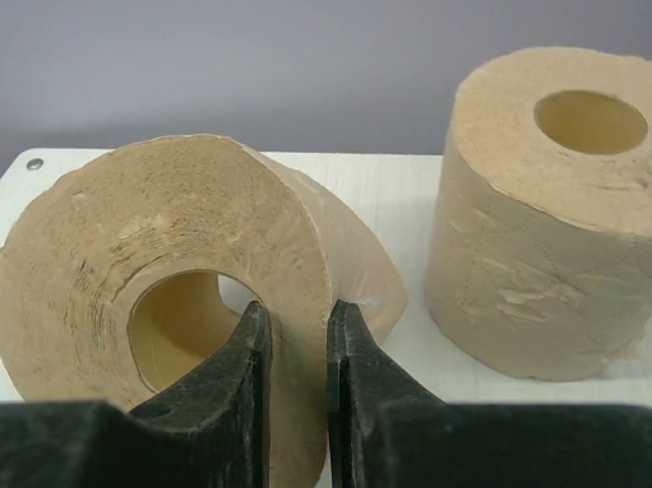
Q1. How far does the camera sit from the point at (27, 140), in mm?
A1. 389 millimetres.

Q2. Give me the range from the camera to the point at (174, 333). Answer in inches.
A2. 6.3 inches.

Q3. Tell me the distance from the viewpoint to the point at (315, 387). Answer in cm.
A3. 13.2 centimetres.

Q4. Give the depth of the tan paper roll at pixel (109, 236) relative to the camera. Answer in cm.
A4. 13.5 centimetres.

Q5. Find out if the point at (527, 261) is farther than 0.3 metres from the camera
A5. No.

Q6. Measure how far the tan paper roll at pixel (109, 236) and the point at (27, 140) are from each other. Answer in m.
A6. 0.318 metres.

